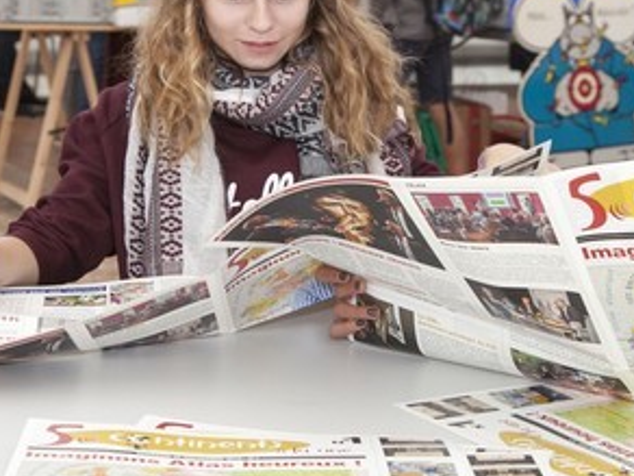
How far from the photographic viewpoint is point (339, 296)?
52.4 inches

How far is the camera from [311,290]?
1.38 metres

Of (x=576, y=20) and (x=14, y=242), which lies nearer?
(x=14, y=242)

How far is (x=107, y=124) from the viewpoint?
5.76 ft

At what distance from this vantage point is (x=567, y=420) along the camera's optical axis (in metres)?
1.09

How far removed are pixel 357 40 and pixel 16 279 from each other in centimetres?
51

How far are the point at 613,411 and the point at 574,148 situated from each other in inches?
135

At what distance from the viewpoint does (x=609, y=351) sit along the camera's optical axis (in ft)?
3.59

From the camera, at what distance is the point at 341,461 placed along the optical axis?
962 mm

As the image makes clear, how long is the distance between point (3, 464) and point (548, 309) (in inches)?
16.7

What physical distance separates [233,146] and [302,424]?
734mm

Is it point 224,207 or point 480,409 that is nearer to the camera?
point 480,409

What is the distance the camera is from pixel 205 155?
1704 millimetres

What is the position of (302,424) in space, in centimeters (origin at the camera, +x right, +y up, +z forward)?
(-1, -14, 108)

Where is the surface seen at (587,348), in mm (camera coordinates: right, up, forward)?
(214, -88, 1112)

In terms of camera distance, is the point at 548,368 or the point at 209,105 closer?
the point at 548,368

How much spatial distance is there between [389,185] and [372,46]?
650 millimetres

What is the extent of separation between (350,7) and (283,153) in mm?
200

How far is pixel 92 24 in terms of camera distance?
4711mm

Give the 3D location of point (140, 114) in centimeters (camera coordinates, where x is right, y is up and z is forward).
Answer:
(-21, 15, 170)

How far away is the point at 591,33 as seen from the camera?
4.43 meters

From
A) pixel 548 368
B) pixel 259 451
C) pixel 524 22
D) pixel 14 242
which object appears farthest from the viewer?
pixel 524 22

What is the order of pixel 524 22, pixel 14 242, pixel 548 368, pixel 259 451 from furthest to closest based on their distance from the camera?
1. pixel 524 22
2. pixel 14 242
3. pixel 548 368
4. pixel 259 451
